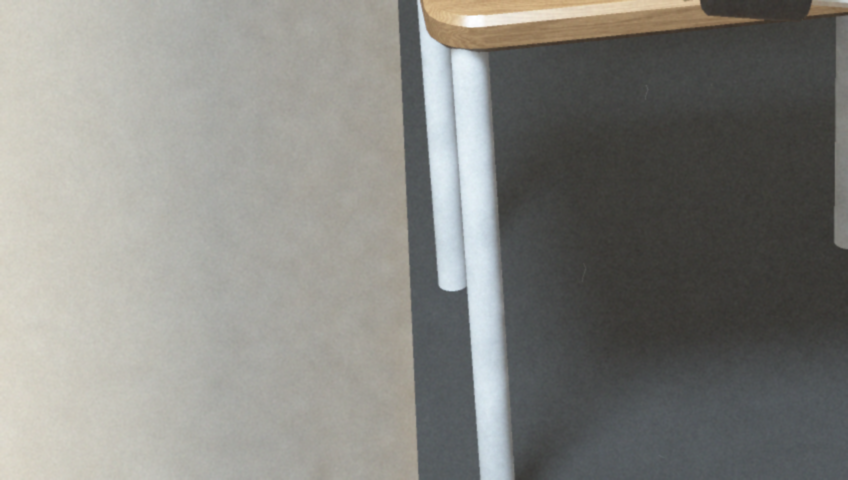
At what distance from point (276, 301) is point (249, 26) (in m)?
0.04

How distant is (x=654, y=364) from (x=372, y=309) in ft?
6.74

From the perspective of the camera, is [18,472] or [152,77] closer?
[152,77]

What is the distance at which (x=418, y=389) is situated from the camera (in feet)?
8.03

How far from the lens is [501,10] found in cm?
203.9

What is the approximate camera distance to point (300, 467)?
0.41m

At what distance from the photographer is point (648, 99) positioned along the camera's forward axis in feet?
9.53

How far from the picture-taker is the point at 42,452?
408 mm

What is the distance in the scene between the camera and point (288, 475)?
41.3 centimetres

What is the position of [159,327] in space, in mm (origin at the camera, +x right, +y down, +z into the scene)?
(-38, 13, 396)

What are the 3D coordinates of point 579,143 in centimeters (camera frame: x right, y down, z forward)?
(16.0, -9.9, 283.0)

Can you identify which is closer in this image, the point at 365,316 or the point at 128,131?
the point at 128,131

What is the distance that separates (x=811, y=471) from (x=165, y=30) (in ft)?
6.45

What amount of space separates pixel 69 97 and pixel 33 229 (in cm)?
2.2

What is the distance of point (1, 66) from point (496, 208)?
174.5cm

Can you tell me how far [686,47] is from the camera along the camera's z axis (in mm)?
3008

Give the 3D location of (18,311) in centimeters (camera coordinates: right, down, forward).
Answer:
(-5.9, 1.0, 39.9)

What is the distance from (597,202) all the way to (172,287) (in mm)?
2335

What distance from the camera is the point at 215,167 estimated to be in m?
0.39

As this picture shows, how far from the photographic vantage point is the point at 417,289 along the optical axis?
8.521 feet
